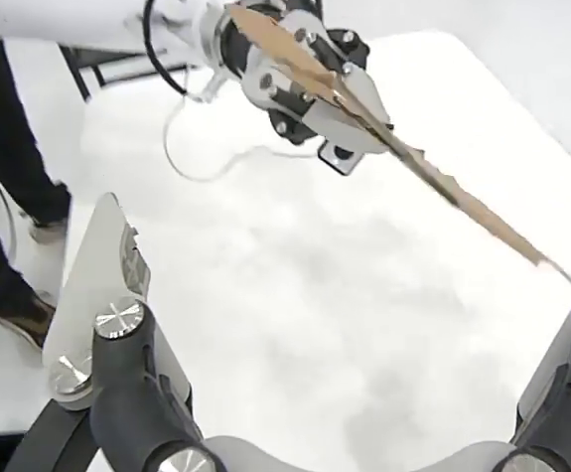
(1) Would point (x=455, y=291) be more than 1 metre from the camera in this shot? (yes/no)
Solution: No.
